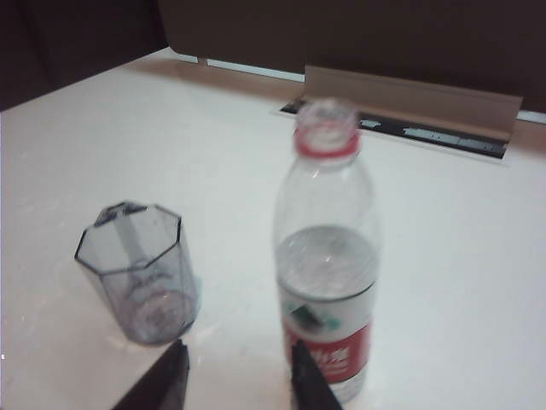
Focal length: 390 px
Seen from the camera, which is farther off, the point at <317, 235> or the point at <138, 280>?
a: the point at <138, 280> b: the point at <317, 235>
a
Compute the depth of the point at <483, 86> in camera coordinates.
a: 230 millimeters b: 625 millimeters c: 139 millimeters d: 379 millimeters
b
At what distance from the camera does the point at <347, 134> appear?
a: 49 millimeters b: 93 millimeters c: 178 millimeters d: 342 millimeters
c
